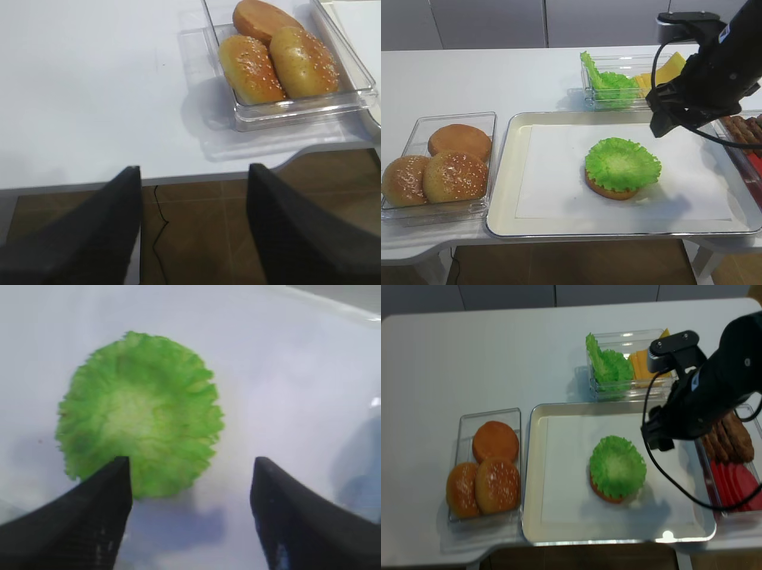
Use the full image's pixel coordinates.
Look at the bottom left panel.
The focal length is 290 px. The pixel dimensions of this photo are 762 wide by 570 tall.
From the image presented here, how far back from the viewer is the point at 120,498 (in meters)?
0.107

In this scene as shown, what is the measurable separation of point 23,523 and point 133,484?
0.131 meters

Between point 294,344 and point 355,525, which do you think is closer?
point 355,525

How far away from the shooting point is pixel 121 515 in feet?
0.358

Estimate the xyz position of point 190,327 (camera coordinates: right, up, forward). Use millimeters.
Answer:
(-1, 68, 217)

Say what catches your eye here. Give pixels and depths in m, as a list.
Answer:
- leaf (141,438): 0.200 m

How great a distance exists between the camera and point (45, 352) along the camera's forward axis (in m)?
0.231

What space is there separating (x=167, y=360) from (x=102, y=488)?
122mm

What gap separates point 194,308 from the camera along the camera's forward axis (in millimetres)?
216

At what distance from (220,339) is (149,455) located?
0.324ft

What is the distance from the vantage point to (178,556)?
21.8 centimetres

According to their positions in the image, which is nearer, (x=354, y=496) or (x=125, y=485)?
(x=125, y=485)

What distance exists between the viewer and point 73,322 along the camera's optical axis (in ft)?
0.750

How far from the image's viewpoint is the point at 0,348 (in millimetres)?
236

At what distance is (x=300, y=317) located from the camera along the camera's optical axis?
0.206 meters

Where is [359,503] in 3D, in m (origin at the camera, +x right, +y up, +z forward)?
(0.116, -0.059, 0.203)

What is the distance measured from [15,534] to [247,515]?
0.577ft
